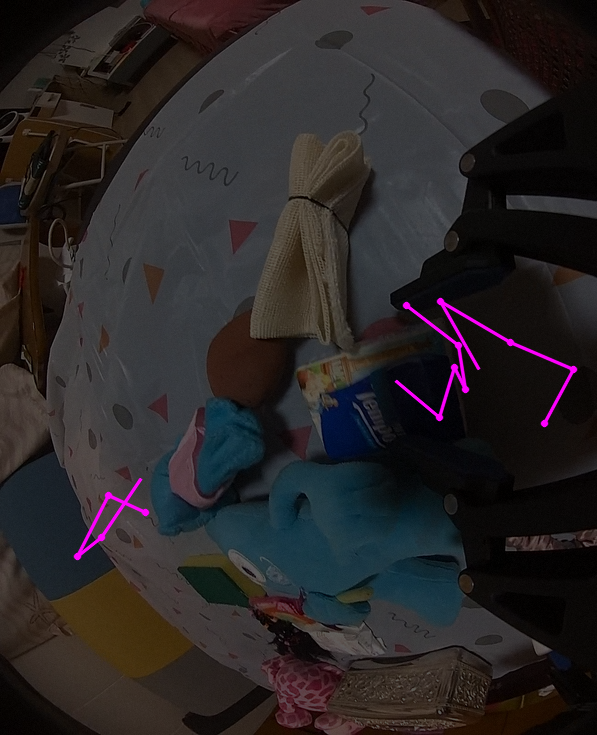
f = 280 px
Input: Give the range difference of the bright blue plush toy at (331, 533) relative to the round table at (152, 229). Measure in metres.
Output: -0.084
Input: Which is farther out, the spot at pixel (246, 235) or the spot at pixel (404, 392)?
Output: spot at pixel (246, 235)
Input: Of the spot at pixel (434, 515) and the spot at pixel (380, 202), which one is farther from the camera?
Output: spot at pixel (380, 202)
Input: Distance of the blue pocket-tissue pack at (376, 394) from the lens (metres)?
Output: 0.120
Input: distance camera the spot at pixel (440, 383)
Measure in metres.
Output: 0.111
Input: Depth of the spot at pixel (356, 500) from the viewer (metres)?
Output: 0.107
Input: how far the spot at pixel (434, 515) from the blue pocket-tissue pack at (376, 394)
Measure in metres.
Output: 0.059
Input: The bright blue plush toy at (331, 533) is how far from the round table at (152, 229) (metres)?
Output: 0.266
